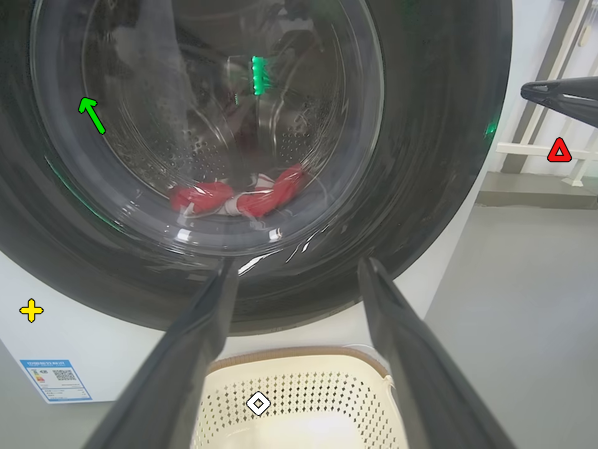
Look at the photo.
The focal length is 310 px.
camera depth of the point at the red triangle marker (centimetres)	133
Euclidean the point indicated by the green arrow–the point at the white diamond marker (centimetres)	47
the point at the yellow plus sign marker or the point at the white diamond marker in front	point at the yellow plus sign marker
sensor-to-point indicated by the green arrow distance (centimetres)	30
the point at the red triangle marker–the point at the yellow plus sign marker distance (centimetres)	183
